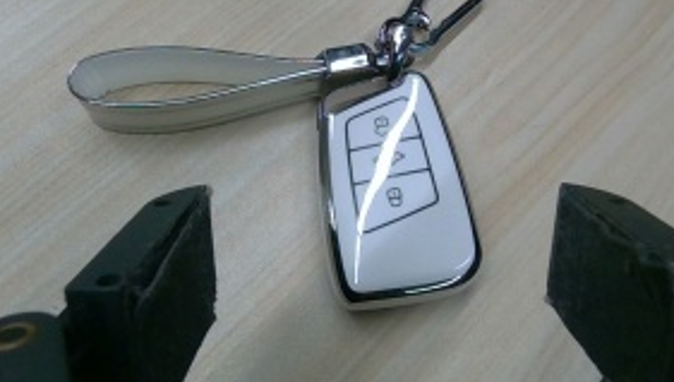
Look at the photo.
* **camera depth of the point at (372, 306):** 13.4 cm
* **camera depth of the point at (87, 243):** 14.6 cm
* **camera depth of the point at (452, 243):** 13.4 cm
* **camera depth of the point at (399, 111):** 14.7 cm
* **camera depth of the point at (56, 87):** 16.4 cm
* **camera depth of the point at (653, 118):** 16.7 cm
